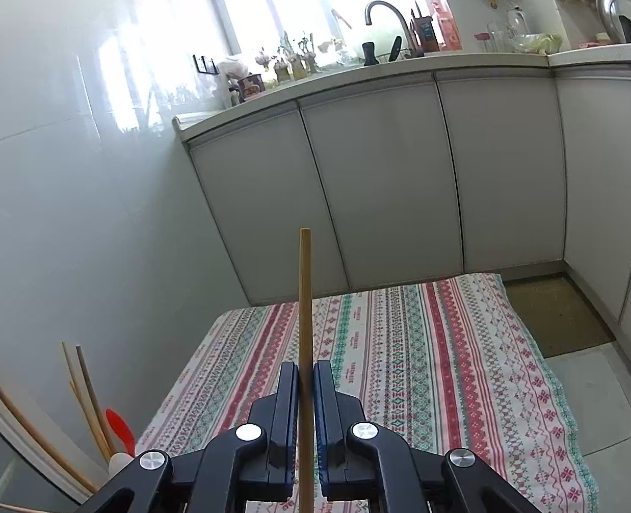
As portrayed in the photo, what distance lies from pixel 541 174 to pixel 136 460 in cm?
110.2

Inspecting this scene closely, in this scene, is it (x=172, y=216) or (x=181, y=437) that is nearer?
(x=181, y=437)

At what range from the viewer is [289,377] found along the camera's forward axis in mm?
105

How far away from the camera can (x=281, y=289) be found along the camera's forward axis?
3.804 ft

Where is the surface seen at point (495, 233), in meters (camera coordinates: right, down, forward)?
(0.588, -0.087, 0.911)

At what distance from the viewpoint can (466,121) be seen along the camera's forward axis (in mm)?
784

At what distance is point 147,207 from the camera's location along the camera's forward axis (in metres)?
0.77

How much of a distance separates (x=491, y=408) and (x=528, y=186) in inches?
31.52

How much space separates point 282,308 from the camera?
2.124 feet

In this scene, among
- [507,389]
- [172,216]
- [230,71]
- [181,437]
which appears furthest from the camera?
[230,71]

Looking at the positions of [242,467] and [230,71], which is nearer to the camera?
[242,467]

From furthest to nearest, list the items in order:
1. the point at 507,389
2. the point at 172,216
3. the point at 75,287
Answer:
the point at 172,216, the point at 75,287, the point at 507,389

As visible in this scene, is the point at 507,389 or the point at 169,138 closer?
the point at 507,389

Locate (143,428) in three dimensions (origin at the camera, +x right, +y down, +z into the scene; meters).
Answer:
(-0.417, 0.403, 0.591)

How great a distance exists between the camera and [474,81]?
2.378ft

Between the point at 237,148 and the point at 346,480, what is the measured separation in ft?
3.30

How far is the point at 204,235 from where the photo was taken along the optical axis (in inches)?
39.74

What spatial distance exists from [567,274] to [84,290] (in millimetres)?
1481

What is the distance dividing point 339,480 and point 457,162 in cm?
95.0

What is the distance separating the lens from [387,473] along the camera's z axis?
59 millimetres

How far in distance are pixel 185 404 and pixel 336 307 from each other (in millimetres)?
333

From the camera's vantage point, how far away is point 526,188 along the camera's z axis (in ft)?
2.69

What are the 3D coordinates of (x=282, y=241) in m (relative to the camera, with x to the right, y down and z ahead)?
(-0.113, -0.052, 1.069)
